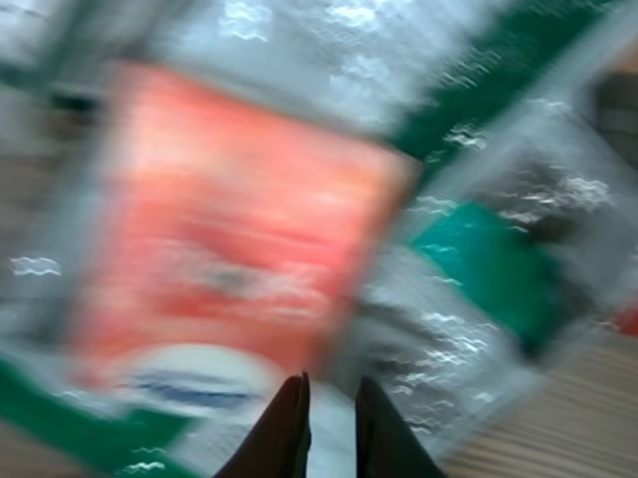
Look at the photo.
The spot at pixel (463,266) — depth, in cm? 11.2 cm
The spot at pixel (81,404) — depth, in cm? 13.5 cm
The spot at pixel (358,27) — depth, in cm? 9.5 cm
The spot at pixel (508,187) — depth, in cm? 10.3 cm
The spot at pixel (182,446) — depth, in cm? 13.9 cm
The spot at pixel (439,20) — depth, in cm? 9.4 cm
